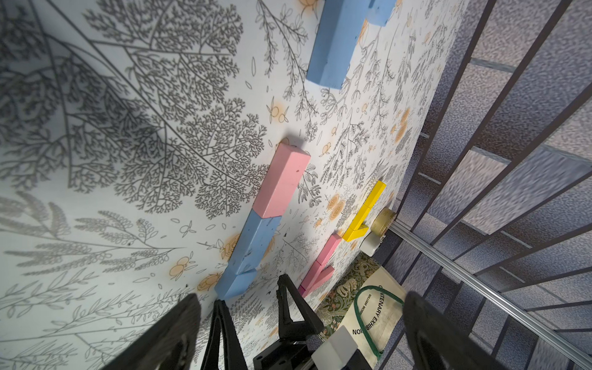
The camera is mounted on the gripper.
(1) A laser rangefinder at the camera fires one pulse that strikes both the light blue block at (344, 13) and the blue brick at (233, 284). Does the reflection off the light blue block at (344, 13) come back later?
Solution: No.
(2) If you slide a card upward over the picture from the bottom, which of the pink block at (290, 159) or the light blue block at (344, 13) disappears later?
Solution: The light blue block.
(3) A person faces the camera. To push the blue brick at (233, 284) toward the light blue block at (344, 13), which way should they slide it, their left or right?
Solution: Left.
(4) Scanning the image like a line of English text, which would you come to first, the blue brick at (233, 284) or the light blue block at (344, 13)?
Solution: The blue brick.
